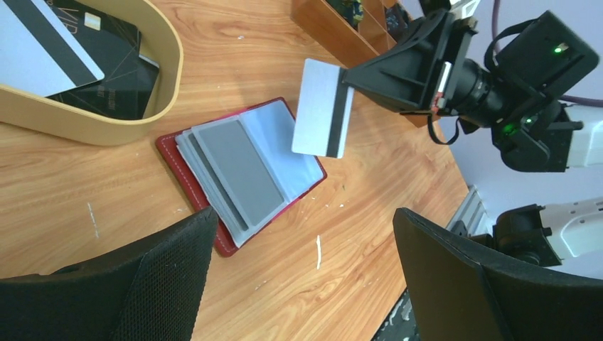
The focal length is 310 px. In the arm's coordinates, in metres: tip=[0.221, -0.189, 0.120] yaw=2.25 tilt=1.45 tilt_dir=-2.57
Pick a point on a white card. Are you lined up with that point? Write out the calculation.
White card: pixel (35, 60)
Spot straight below the gripper: (200, 255)
Error right in the picture ≈ -0.128 m
Error up in the picture ≈ 0.077 m
Picture right, in the arm's axes = (cos(yaw), sin(yaw)) = (cos(2.25), sin(2.25)) = (-0.628, 0.778)
Picture up, in the arm's axes = (-sin(yaw), cos(yaw)) = (-0.778, -0.628)
Move = error right × picture right + error up × picture up = -0.128 × (-0.628, 0.778) + 0.077 × (-0.778, -0.628) = (0.020, -0.148) m
Target = tip + move = (0.221, -0.189) + (0.020, -0.148) = (0.241, -0.337) m
Length of the move = √(0.020² + (-0.148)²) = 0.149 m
Lined up (within 0.02 m)? 0.149 ≥ 0.02, so no
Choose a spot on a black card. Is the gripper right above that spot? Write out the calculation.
Black card: pixel (117, 53)
Spot straight below the gripper: (200, 255)
Error right in the picture ≈ -0.098 m
Error up in the picture ≈ 0.111 m
Picture right, in the arm's axes = (cos(yaw), sin(yaw)) = (cos(2.25), sin(2.25)) = (-0.628, 0.778)
Picture up, in the arm's axes = (-sin(yaw), cos(yaw)) = (-0.778, -0.628)
Move = error right × picture right + error up × picture up = -0.098 × (-0.628, 0.778) + 0.111 × (-0.778, -0.628) = (-0.025, -0.146) m
Target = tip + move = (0.221, -0.189) + (-0.025, -0.146) = (0.196, -0.335) m
Length of the move = √((-0.025)² + (-0.146)²) = 0.148 m
Lined up (within 0.02 m)? 0.148 ≥ 0.02, so no
